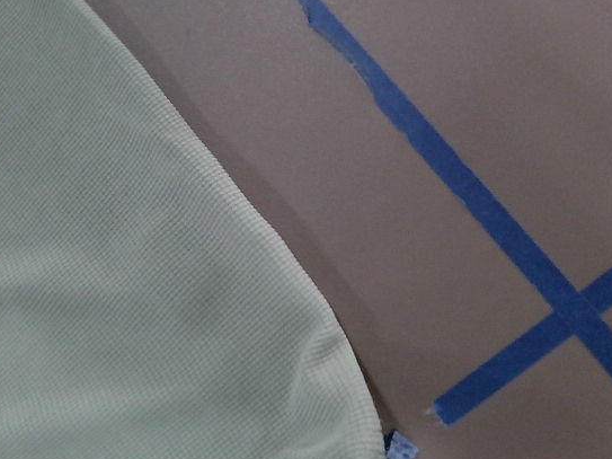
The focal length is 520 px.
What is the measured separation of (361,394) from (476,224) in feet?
0.234

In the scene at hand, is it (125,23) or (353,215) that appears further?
(125,23)

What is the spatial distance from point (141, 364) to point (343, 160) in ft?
0.369

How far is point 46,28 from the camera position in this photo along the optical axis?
22.5 centimetres

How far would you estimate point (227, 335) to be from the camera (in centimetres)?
19.5

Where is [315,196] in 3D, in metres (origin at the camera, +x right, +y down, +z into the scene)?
(0.003, -0.012, 0.197)

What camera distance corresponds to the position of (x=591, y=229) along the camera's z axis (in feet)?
0.575

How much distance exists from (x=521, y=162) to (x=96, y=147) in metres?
0.167

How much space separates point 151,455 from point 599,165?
0.641ft

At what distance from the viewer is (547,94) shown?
0.591ft

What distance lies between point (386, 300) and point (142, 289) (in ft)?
0.313

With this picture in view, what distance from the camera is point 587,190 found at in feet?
0.577

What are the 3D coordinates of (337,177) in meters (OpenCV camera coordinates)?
(0.012, -0.020, 0.196)

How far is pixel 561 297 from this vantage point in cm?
17.6

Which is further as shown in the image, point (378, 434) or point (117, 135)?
point (117, 135)

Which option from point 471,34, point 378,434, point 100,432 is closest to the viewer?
point 378,434

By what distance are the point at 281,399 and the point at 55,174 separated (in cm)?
13.3

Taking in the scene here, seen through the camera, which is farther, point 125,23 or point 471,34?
point 125,23

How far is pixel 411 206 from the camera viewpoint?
189 mm

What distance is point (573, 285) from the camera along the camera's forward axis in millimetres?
176

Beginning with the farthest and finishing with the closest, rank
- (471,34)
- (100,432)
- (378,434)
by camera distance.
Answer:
1. (100,432)
2. (471,34)
3. (378,434)

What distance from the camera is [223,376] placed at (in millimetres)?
196

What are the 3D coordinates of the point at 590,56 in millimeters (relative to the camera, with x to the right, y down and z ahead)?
(97, -59, 177)
